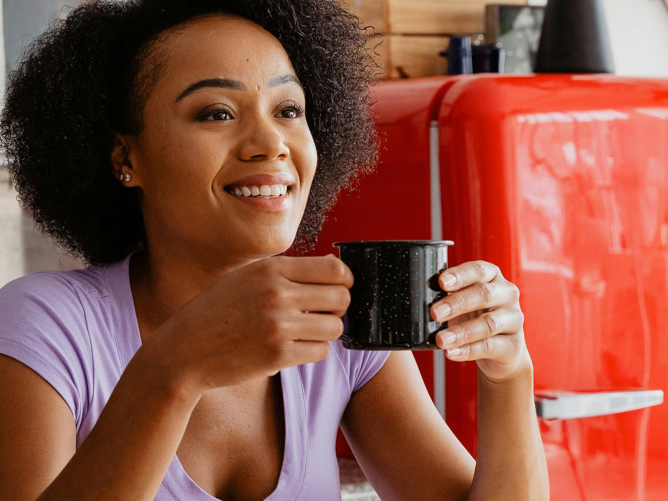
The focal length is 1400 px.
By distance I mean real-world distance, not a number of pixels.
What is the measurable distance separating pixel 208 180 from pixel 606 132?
103 cm

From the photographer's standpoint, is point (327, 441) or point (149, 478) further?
point (327, 441)

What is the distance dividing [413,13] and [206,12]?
1080 millimetres

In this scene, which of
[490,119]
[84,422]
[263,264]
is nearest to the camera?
[263,264]

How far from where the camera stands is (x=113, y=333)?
1432 mm

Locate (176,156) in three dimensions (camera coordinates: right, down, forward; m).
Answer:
(-0.16, -0.09, 1.42)

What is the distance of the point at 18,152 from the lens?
1635 mm

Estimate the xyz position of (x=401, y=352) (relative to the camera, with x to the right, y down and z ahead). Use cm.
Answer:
(8, 12, 159)

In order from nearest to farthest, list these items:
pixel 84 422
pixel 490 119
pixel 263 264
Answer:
1. pixel 263 264
2. pixel 84 422
3. pixel 490 119

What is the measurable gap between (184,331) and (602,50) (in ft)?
4.96

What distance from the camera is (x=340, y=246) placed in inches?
41.9

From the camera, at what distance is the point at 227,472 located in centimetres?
146

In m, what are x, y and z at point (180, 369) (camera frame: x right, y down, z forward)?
(-0.12, 0.09, 1.10)

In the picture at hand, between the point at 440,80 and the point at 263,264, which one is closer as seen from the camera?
the point at 263,264

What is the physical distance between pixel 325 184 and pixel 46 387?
1.86 ft

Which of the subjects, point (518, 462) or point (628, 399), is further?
point (628, 399)

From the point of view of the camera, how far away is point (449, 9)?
2.60 metres

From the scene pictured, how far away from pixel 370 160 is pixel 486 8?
34.8 inches

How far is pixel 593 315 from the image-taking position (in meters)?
2.24

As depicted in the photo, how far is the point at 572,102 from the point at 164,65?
938 millimetres

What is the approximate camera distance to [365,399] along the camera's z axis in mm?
1584

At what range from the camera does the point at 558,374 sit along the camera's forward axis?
2.20m

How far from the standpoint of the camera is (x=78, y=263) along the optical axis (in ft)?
8.44
